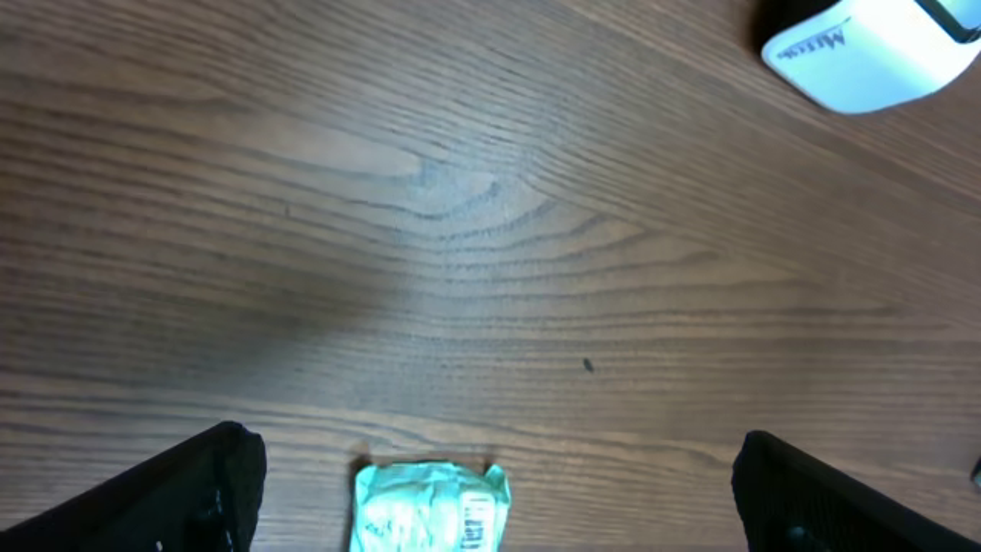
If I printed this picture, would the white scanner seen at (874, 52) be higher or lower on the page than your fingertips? The white scanner seen at (874, 52) is higher in the picture.
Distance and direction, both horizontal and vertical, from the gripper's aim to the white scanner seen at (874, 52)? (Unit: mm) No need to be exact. Move 192 millimetres to the right and 65 millimetres up to align with the white scanner seen at (874, 52).
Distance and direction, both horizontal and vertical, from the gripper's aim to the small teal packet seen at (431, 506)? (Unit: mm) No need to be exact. Move 29 millimetres to the left and 130 millimetres down to align with the small teal packet seen at (431, 506).
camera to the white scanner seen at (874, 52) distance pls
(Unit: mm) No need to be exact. About 247 millimetres.
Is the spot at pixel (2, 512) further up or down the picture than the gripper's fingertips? The spot at pixel (2, 512) is further down in the picture.
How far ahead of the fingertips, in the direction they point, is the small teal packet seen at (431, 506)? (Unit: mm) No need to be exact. The small teal packet seen at (431, 506) is 94 millimetres ahead.
